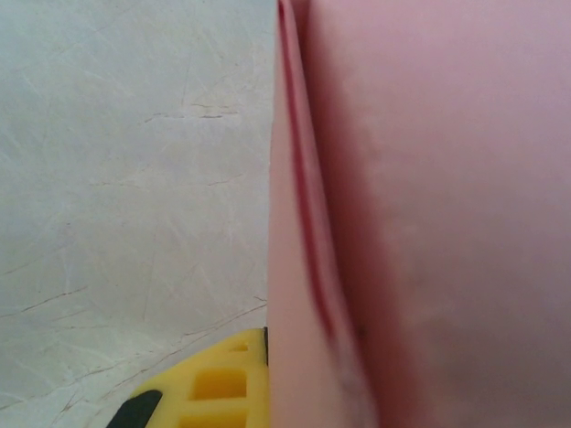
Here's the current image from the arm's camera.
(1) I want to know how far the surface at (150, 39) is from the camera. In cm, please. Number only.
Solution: 13.3
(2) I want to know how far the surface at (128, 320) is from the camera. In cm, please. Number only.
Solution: 11.7
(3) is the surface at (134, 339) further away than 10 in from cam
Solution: no
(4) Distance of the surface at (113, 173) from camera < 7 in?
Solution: yes
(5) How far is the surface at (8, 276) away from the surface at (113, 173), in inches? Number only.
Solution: 1.7
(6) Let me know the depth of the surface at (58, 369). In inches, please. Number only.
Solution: 4.1
